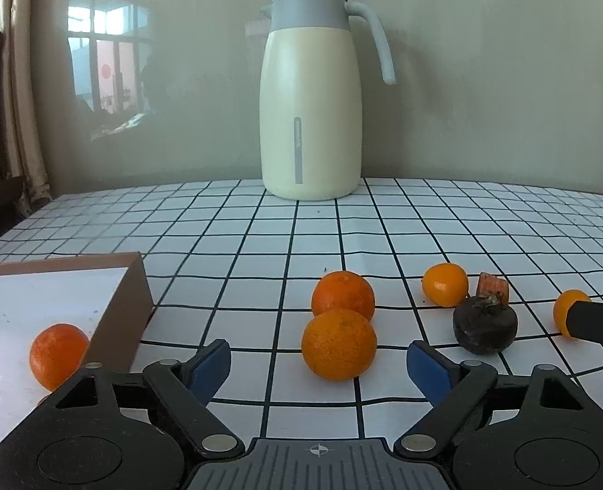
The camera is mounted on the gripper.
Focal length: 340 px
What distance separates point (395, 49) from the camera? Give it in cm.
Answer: 44.3
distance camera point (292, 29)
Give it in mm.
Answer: 335
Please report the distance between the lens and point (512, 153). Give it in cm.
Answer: 49.1
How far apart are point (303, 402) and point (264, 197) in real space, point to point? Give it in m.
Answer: 0.317
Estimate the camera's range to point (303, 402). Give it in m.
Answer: 0.160
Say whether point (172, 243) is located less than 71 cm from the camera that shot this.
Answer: Yep
